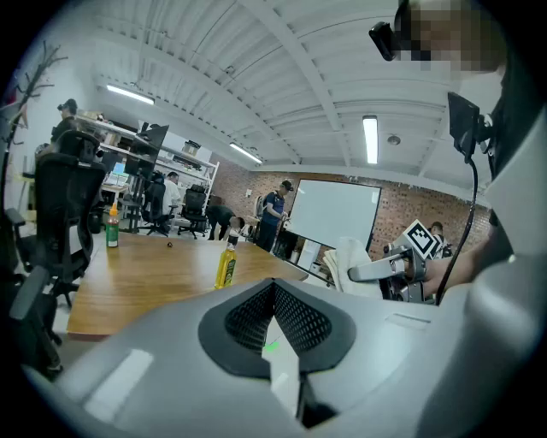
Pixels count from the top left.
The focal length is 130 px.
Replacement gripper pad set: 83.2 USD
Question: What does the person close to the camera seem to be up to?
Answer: They seem to be using a gripper device to handle a white cloth-like item at a table.

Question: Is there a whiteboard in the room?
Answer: Yes, a large whiteboard stands by the brick wall at the back.

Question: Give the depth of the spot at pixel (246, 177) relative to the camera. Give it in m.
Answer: 5.33

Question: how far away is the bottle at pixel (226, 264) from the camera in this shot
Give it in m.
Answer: 0.42

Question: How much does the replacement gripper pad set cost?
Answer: 83.2 USD

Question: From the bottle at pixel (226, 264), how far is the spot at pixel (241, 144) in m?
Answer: 4.40

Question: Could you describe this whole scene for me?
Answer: This is a fisheye view of a busy workroom with a white ceiling, brick walls and several people around. A wooden table holds a couple of bottles, with office chairs and shelves off to the left. A gripper fills the foreground, and someone at the right edge is close to another device carrying a black-and-white square marker.

